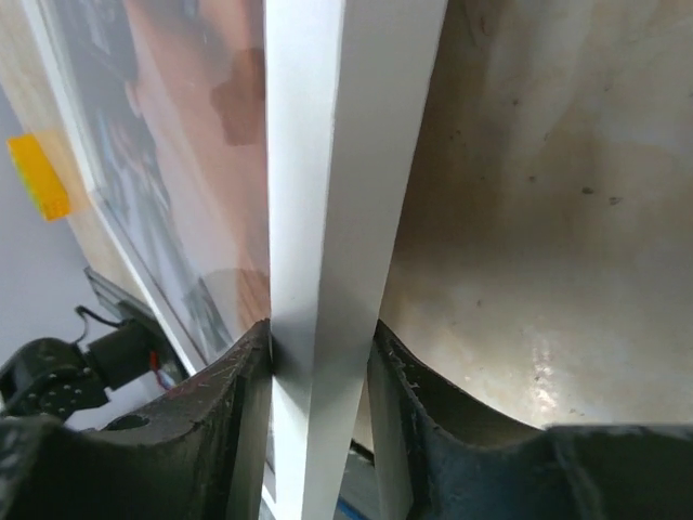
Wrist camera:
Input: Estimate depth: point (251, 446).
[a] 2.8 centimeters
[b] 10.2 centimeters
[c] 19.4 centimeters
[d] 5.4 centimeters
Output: [b] 10.2 centimeters
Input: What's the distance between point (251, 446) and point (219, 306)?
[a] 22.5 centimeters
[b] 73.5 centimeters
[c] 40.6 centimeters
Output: [a] 22.5 centimeters
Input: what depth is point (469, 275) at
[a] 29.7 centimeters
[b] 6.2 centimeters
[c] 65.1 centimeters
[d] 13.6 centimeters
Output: [d] 13.6 centimeters
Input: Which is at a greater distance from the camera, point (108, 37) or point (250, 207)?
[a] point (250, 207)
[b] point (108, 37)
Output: [b] point (108, 37)
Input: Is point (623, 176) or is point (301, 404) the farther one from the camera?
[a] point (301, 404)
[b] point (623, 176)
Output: [a] point (301, 404)
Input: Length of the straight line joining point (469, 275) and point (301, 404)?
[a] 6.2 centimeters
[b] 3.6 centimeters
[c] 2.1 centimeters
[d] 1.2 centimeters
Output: [a] 6.2 centimeters
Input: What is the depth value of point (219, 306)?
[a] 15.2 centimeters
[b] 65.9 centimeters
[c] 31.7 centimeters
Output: [c] 31.7 centimeters
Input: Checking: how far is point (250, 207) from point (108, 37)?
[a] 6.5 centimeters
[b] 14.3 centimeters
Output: [b] 14.3 centimeters
